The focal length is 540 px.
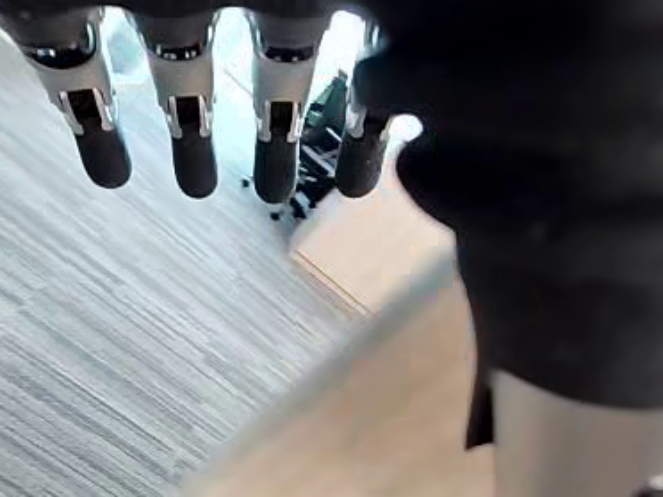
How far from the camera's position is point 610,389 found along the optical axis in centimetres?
6.0

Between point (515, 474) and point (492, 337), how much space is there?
0.86 inches

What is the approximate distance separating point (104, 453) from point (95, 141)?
1.054 meters

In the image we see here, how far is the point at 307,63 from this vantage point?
141mm

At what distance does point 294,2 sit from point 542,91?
39 millimetres

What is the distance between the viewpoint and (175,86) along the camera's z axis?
0.484 feet

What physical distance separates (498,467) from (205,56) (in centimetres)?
11.8

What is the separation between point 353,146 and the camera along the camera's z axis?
6.45 inches

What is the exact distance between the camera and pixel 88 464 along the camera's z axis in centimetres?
97.7

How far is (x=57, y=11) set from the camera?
76 mm

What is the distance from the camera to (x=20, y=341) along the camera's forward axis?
1.087 metres

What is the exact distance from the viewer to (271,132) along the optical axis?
0.169 metres

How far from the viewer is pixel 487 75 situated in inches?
1.96

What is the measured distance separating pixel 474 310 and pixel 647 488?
1.11 inches

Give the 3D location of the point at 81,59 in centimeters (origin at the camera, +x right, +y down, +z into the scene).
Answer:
(-6.0, -4.5, 12.7)

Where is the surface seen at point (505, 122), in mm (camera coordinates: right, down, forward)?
(15, -11, 51)

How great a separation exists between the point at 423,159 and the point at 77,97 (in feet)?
0.384

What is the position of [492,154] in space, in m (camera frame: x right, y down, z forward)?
(0.015, -0.008, 0.053)
